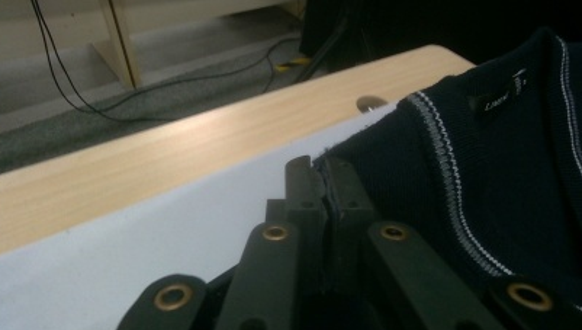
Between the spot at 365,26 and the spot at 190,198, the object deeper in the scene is the spot at 365,26.
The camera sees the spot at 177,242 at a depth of 23.6 centimetres.
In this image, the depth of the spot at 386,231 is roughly 7.4 centimetres.
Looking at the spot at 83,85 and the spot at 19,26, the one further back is the spot at 83,85.
